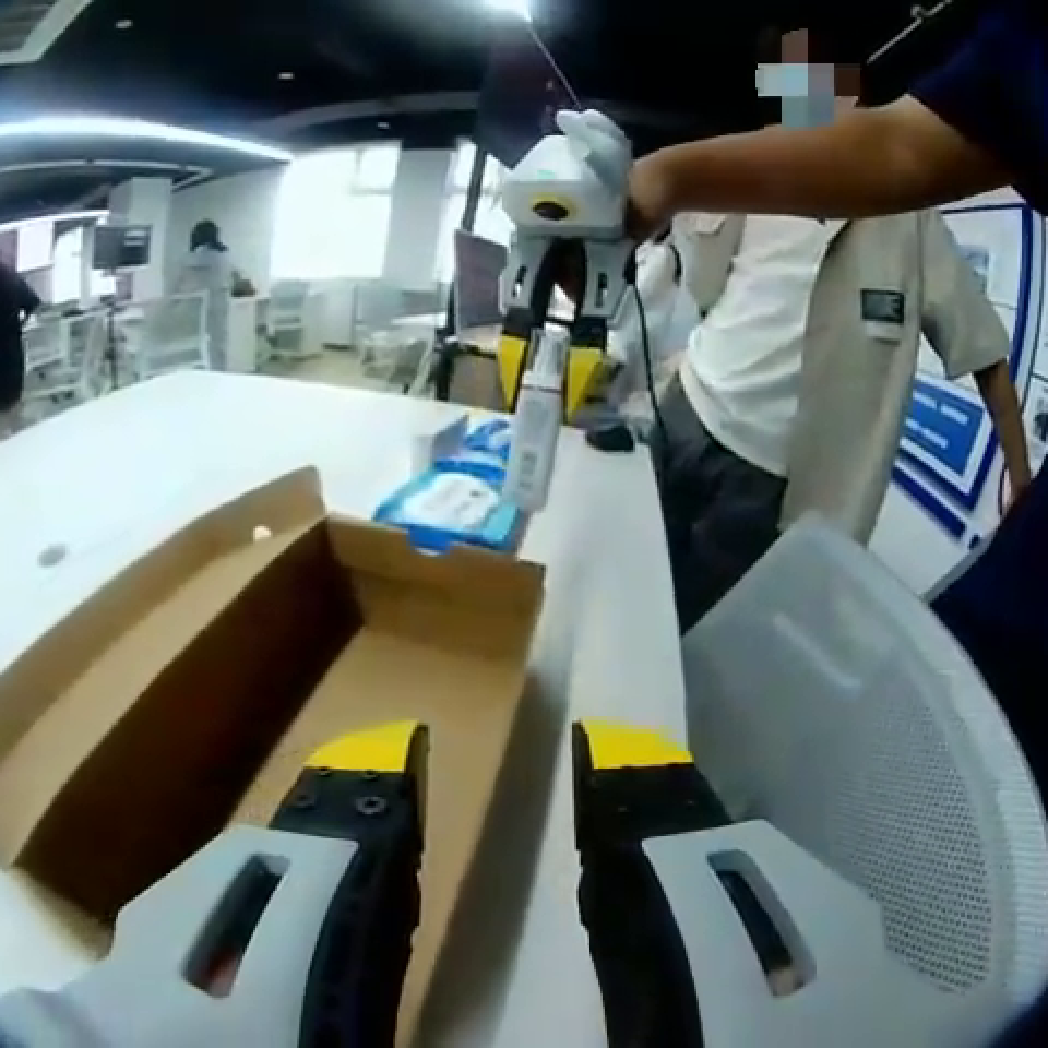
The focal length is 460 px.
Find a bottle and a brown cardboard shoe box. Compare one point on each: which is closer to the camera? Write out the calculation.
Bottle: at (540, 398), depth ≈ 29.2 cm
Brown cardboard shoe box: at (282, 627), depth ≈ 25.6 cm
Comparison: 25.6 < 29.2
Closer: brown cardboard shoe box
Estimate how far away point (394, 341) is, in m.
2.44
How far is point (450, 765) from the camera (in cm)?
24.0
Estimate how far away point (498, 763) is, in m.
0.25
